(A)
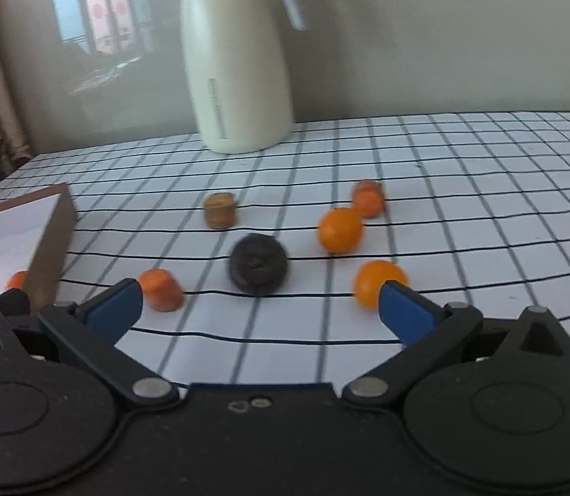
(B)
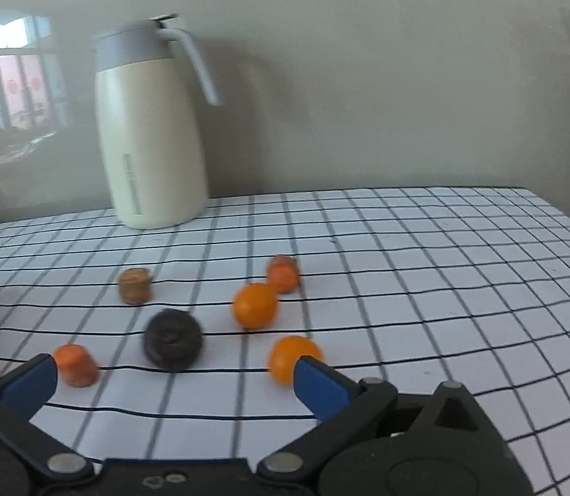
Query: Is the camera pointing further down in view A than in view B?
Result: yes
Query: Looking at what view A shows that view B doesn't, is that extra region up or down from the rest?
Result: down
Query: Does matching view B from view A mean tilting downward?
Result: no
